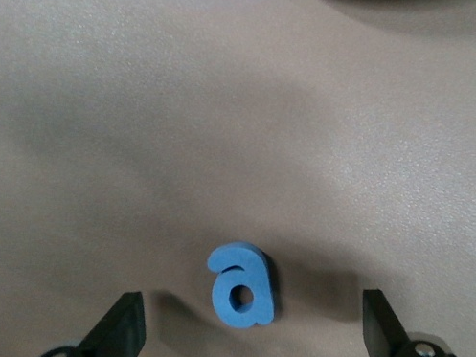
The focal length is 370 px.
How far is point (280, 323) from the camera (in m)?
0.16
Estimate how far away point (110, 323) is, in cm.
12.3
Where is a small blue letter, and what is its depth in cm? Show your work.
Pixel: (241, 265)
Endpoints: (234, 243), (247, 328)
Span in pixels = √((247 − 234)² + (328 − 243)²) = 86 px
Physical span ≈ 3.5 cm
Depth = focal length × physical span ÷ span in pixels = 370 × 3.5 ÷ 86 = 15.1 cm
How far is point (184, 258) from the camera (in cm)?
15.5
